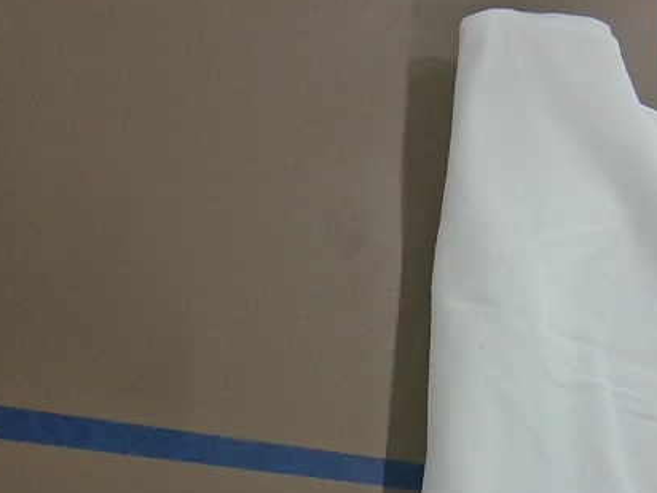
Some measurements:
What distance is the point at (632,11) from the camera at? Roughly 393 millimetres.
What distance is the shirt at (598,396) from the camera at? Roughly 297 millimetres.
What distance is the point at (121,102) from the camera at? Roughly 269 millimetres.
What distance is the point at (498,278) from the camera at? Roughly 289 millimetres.
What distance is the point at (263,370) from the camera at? Roughly 260 millimetres.
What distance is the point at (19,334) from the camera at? Roughly 234 millimetres.
